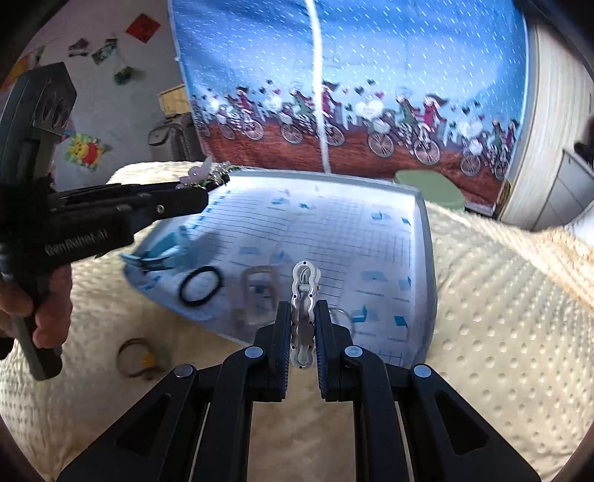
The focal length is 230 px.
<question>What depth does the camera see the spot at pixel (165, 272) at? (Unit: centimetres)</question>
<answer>It's about 26.8 cm away.</answer>
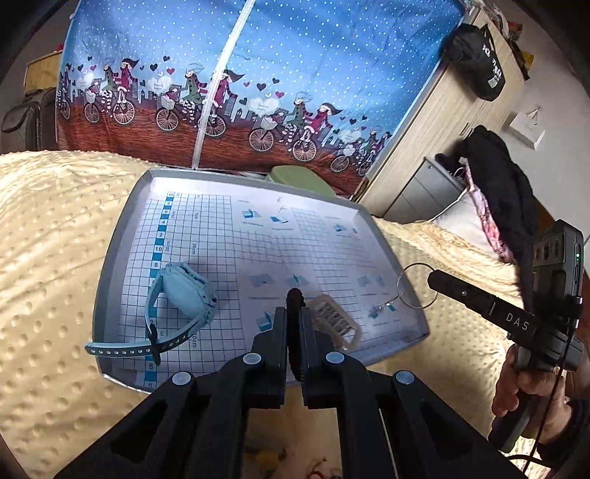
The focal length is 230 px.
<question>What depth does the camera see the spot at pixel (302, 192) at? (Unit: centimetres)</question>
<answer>It's about 33.5 cm away.</answer>
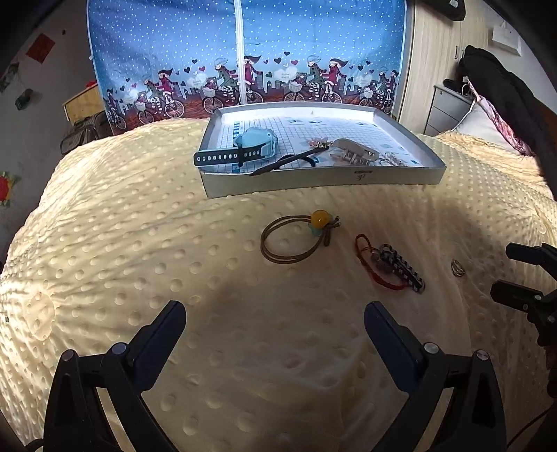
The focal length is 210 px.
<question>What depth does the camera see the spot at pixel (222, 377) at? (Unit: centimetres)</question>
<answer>It's about 10.6 cm away.</answer>
